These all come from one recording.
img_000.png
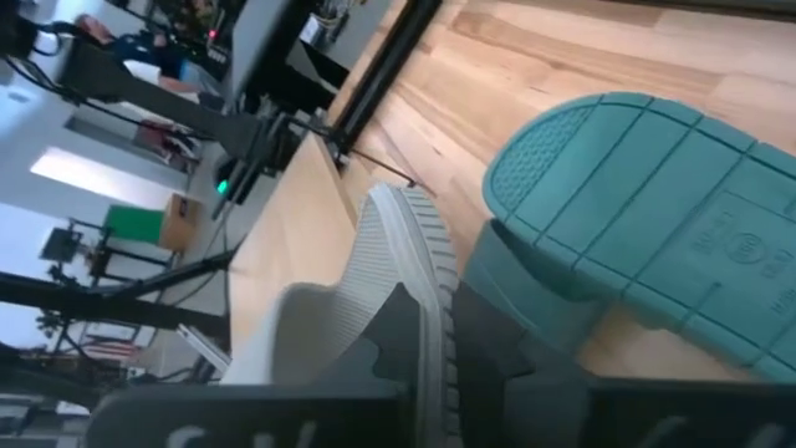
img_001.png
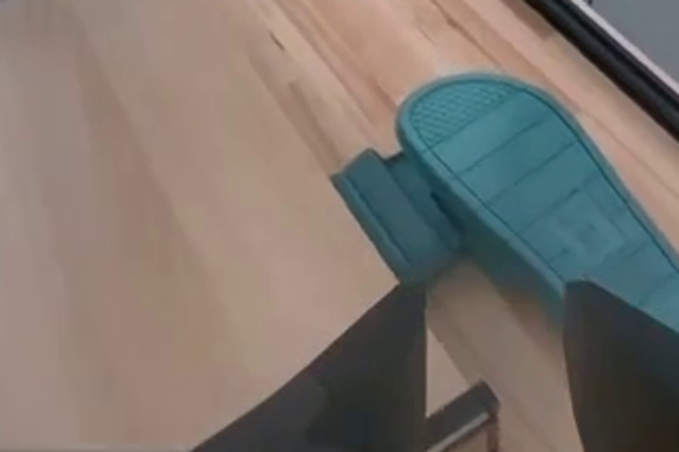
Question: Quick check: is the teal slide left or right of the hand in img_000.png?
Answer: right

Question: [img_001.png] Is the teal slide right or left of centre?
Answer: right

